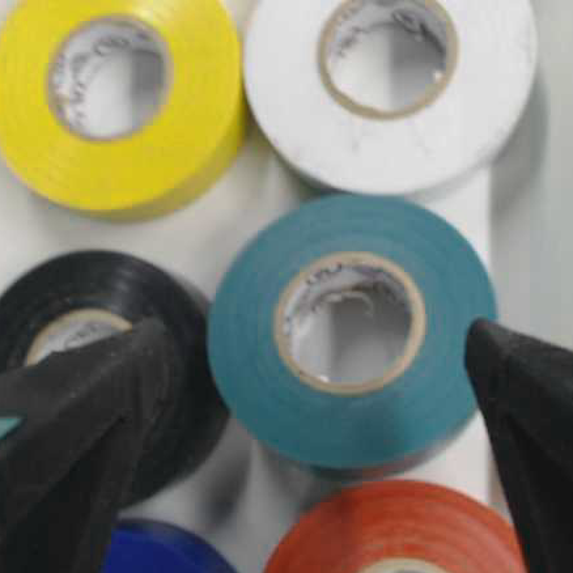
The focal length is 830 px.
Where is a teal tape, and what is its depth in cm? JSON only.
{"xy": [352, 420], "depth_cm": 20.7}
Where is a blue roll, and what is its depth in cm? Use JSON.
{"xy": [162, 564], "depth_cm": 21.2}
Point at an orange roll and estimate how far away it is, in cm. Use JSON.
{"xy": [404, 538], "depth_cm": 20.2}
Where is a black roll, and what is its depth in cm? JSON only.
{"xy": [52, 295], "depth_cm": 22.1}
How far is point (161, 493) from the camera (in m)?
0.232
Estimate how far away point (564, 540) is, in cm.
12.6
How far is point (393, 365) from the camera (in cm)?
20.8
